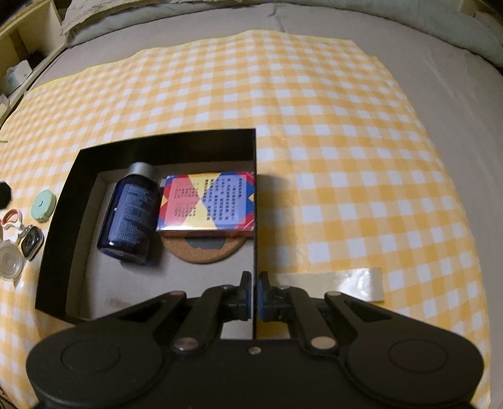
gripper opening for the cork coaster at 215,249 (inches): 0.9
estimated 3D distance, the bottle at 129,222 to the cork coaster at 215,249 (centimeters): 8.2
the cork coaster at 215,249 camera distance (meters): 0.213
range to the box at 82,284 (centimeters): 20.2
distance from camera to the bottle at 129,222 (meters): 0.183
